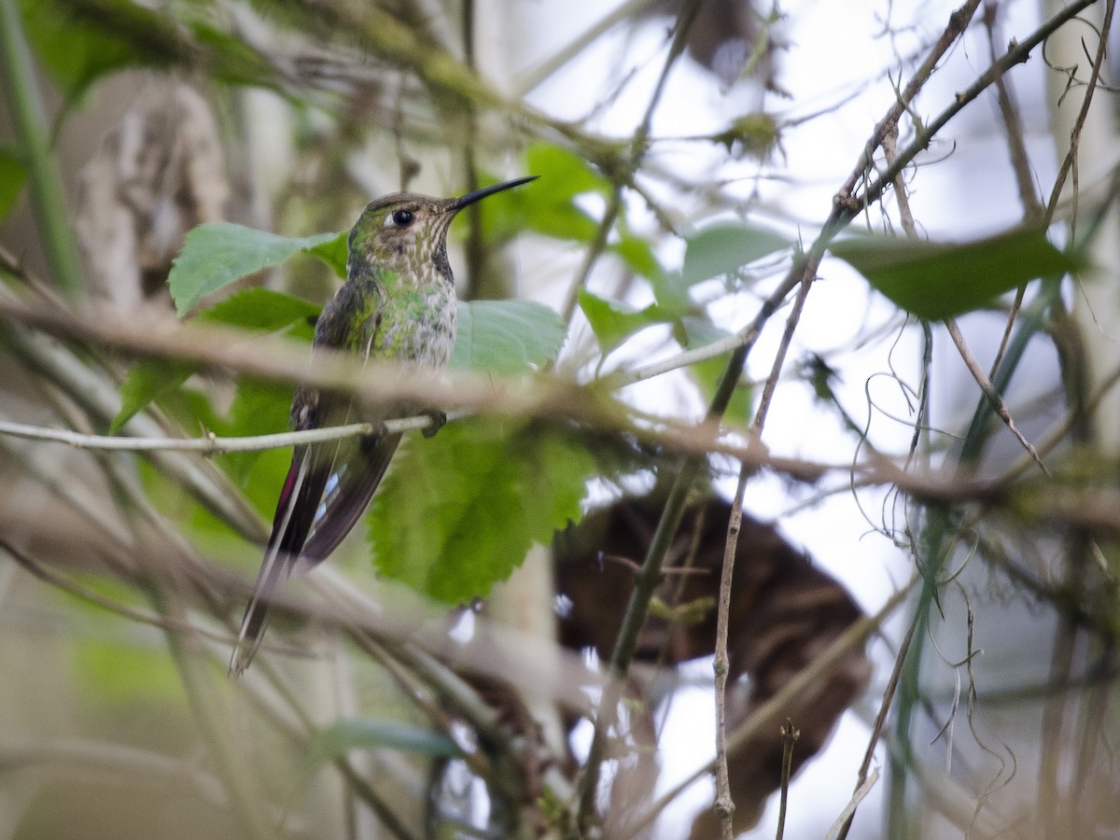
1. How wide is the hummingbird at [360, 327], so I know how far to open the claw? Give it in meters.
0.031m
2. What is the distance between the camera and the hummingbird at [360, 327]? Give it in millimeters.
352mm
